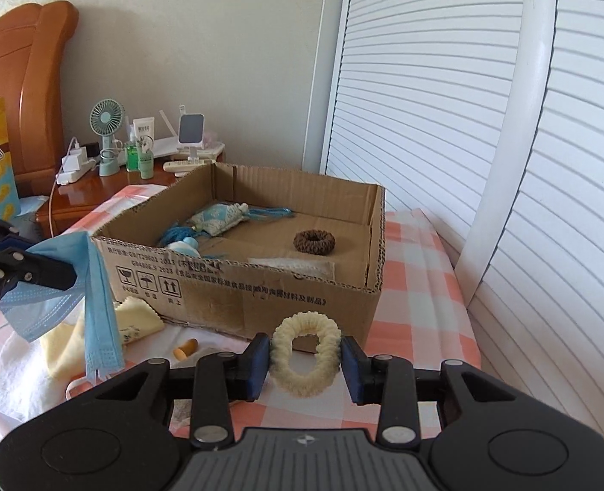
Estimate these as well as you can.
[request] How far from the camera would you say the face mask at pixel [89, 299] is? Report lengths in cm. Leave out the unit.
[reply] 15.7
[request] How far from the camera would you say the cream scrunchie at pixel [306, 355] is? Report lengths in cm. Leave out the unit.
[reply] 25.5
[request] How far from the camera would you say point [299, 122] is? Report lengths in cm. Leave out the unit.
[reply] 103.6
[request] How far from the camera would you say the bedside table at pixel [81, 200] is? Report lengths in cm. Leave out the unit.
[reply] 61.7
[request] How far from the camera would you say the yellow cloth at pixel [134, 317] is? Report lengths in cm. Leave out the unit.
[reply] 25.8
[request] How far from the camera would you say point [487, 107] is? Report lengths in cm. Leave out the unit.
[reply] 36.4
